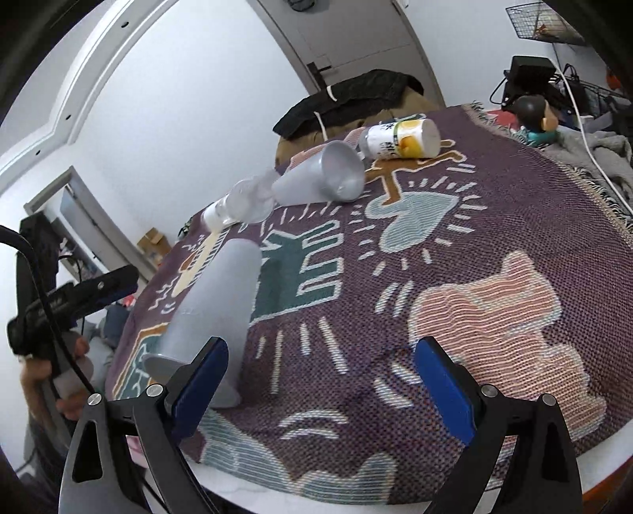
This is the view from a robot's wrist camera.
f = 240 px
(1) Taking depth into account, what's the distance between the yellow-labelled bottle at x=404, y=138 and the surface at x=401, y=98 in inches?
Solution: 13.4 in.
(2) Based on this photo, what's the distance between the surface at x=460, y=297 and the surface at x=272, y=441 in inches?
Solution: 6.7 in.
